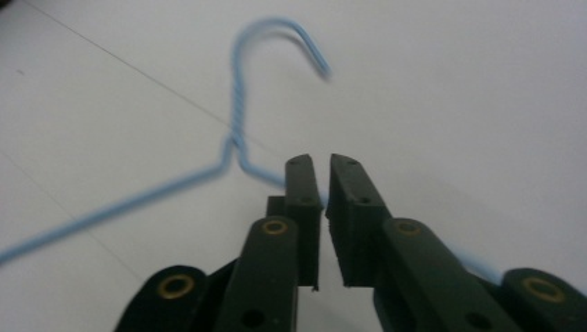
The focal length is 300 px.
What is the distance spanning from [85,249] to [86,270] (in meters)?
0.011

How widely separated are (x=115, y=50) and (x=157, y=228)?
13.7cm

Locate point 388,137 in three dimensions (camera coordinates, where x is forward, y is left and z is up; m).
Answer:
(0.165, -0.052, 0.015)

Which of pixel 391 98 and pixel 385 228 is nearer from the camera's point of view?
pixel 385 228

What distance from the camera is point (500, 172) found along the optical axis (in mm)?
151

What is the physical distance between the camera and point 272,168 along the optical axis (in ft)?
0.542

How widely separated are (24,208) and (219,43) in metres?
0.153

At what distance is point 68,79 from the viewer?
20.5cm

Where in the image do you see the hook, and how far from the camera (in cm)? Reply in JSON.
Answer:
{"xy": [276, 22], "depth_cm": 20.5}

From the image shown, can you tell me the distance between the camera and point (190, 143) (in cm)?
17.6

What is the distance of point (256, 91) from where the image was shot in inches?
7.29

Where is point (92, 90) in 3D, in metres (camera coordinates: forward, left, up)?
(0.199, 0.134, 0.050)

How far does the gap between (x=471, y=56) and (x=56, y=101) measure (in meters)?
0.267

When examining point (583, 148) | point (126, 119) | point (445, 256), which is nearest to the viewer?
point (445, 256)

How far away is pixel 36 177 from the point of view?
0.178 m

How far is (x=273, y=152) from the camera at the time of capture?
0.553 feet

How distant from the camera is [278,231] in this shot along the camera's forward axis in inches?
2.58

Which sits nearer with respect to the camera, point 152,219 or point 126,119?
point 152,219
